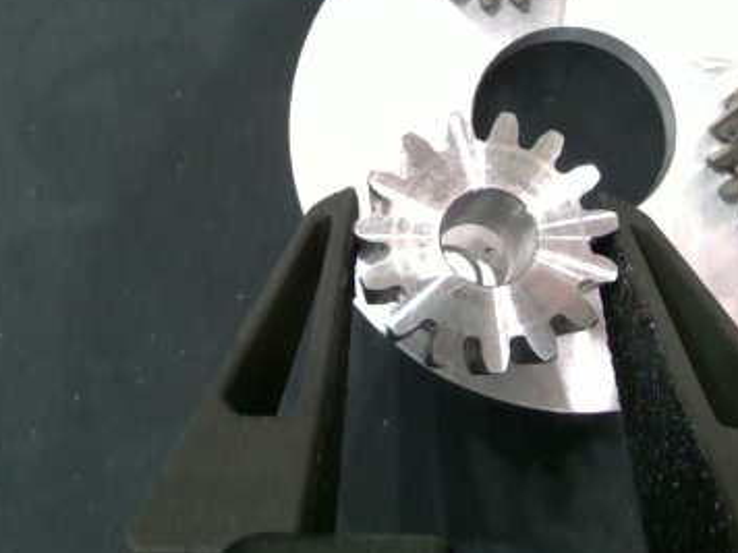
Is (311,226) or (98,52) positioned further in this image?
(98,52)

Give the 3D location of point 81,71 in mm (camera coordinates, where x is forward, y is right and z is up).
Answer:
(170, -71, 51)

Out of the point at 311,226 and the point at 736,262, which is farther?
the point at 736,262

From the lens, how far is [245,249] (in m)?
0.16

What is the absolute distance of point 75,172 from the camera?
16.7 centimetres

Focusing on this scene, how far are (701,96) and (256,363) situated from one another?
0.13m

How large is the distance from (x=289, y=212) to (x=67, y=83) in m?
0.07

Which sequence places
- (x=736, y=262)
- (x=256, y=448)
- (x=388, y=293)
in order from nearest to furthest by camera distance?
1. (x=256, y=448)
2. (x=388, y=293)
3. (x=736, y=262)

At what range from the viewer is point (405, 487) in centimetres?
15.6

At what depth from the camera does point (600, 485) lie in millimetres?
155

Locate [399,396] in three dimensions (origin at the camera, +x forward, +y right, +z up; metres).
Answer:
(0.158, 0.007, -0.028)

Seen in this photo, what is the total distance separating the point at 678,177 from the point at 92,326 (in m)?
0.14

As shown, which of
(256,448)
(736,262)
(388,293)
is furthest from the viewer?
(736,262)

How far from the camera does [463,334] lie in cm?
10.2

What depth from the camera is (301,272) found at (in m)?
0.10

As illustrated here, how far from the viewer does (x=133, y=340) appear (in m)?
0.16

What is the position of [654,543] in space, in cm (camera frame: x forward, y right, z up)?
(8.9, 3.8, -3.6)

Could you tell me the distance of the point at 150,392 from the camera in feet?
0.52

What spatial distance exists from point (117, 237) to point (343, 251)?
8.4cm

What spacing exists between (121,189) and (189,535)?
117mm

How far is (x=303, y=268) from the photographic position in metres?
0.10

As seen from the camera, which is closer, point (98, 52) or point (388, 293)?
point (388, 293)

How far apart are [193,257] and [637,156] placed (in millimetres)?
112
